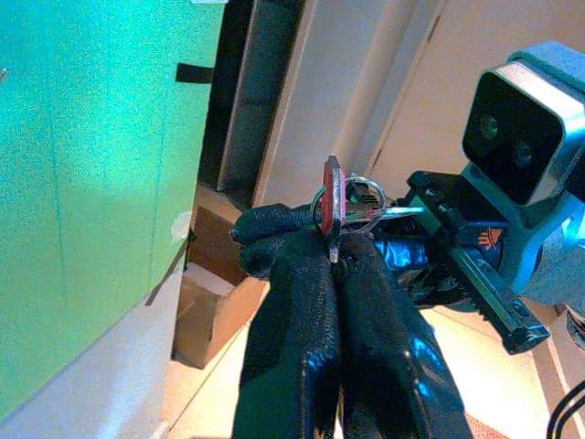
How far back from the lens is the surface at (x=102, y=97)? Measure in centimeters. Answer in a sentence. From where the picture was taken, the surface at (x=102, y=97) is about 25.4 centimeters away.
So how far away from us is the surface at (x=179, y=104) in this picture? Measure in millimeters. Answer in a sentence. The surface at (x=179, y=104) appears at a camera distance of 343 millimeters.
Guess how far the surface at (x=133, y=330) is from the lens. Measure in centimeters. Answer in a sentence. The surface at (x=133, y=330) sits 46.7 centimeters from the camera.
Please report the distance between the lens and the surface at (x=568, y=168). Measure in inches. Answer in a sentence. The surface at (x=568, y=168) has a depth from the camera of 4.7 inches.
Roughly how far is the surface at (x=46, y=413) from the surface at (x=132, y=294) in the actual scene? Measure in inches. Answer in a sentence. The real-world distance between the surface at (x=46, y=413) and the surface at (x=132, y=294) is approximately 5.2 inches.
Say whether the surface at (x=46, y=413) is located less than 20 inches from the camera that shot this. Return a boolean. True
